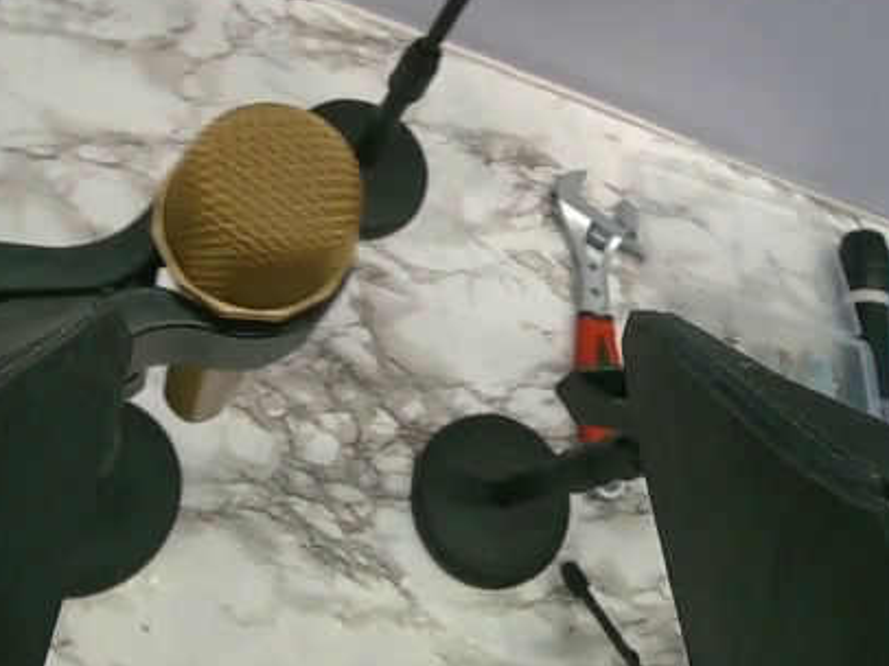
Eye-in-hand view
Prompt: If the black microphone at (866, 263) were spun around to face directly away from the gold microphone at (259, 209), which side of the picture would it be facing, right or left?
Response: right

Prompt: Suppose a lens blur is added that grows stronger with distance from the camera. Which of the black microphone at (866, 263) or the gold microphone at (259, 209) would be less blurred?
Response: the gold microphone

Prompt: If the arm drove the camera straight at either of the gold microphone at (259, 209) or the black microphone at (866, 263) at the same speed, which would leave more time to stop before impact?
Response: the black microphone

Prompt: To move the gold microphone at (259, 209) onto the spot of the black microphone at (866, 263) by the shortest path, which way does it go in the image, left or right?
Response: right

